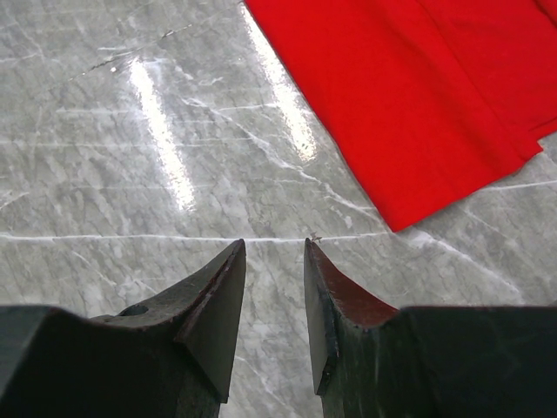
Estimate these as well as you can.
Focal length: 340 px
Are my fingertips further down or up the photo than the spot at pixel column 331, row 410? Up
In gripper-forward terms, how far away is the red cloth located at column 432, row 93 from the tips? 5.9 in
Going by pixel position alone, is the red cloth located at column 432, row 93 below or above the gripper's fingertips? Above
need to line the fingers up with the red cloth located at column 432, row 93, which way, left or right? Right
